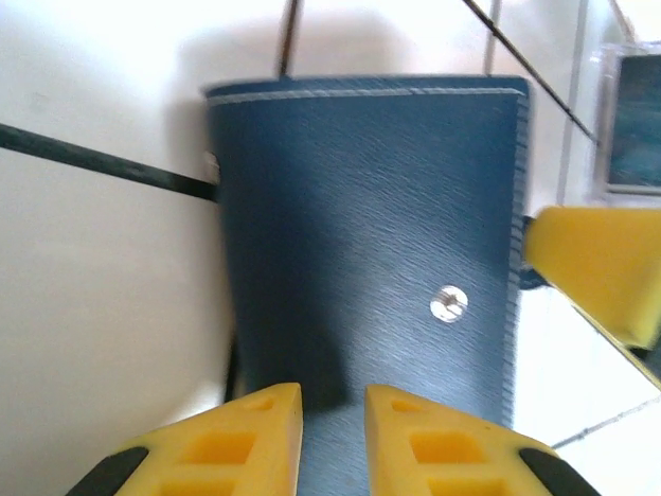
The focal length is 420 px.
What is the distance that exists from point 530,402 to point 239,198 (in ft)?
0.71

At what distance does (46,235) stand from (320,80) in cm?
6.0

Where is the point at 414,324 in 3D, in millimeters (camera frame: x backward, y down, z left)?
(-100, 18, -20)

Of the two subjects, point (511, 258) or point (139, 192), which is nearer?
point (139, 192)

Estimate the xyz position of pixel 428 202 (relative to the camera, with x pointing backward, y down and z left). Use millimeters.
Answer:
(-97, -10, -23)

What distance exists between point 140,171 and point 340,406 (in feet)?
0.22

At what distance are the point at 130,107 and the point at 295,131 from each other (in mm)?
33

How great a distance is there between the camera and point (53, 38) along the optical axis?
0.240 feet

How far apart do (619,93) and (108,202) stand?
1.049 ft

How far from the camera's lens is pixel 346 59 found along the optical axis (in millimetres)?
121

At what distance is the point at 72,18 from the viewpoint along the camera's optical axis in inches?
2.95

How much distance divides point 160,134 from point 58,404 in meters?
0.06

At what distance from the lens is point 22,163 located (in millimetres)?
71

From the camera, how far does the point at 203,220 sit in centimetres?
9.5

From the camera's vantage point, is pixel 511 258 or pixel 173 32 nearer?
pixel 173 32

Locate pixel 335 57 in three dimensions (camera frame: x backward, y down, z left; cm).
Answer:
(-11.8, -5.4, -0.1)

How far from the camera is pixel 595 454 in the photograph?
32.4 centimetres

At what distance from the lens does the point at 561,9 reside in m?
0.23

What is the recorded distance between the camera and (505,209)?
105 millimetres

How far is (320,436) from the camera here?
98mm
